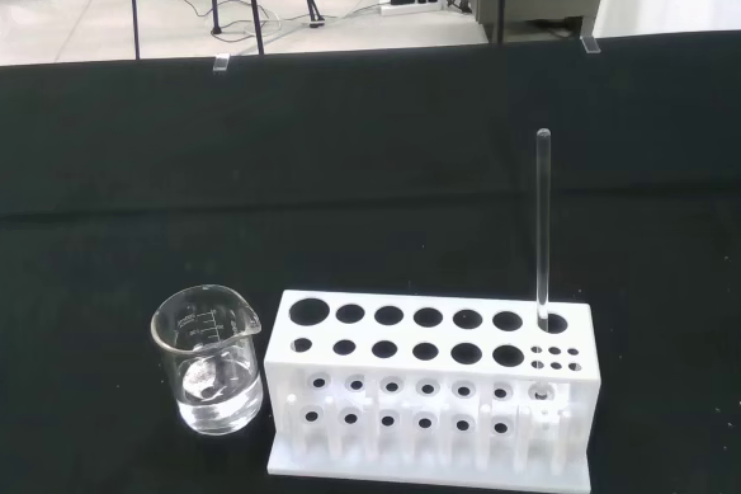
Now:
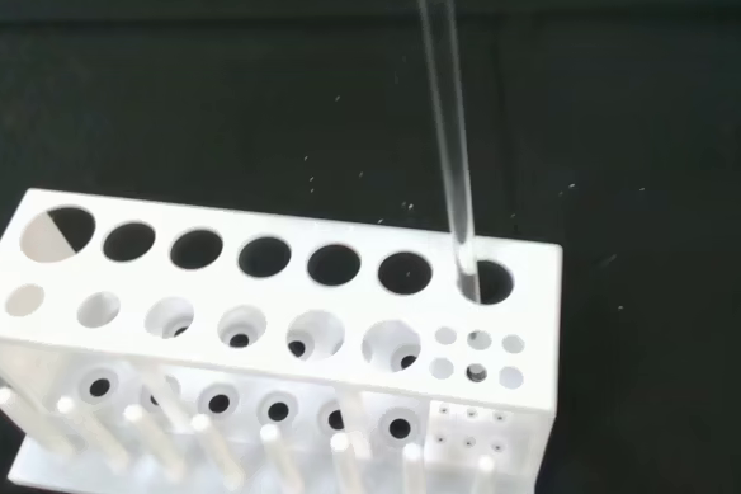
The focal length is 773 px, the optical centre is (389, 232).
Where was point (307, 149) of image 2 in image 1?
[409, 276]
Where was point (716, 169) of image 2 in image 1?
[666, 278]
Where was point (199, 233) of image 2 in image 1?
[388, 307]
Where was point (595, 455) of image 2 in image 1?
[619, 436]
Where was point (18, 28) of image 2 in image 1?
[202, 212]
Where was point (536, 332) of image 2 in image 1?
[584, 345]
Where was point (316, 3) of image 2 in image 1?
[397, 190]
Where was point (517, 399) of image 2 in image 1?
[580, 375]
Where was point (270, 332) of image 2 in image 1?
[442, 352]
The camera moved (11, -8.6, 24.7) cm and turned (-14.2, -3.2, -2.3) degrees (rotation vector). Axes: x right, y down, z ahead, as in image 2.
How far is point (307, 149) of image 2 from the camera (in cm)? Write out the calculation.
In image 1: (409, 276)
Lens distortion: small
With the camera's turn undone = (409, 276) rotated by (14.2, 3.2, 2.3) degrees = (455, 84)
Disparity in x = 455 - 307 = 148 px
Pixels from centre = 455 - 389 = 66 px
Depth = (focal length * move right - pixels from centre * move ahead) / disparity = (773 * 11 - 66 * 24.7) / 148 = (8503 - 1630.2) / 148 = 6872.8 / 148 = 46.4 cm
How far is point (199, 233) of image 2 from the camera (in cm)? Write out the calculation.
In image 1: (388, 307)
Lens distortion: small
With the camera's turn undone = (388, 307) rotated by (14.2, 3.2, 2.3) degrees = (432, 115)
Disparity in x = 432 - 199 = 233 px
Pixels from centre = 432 - 389 = 43 px
Depth = (focal length * move right - pixels from centre * move ahead) / disparity = (773 * 11 - 43 * 24.7) / 233 = (8503 - 1062.1) / 233 = 7440.9 / 233 = 31.9 cm
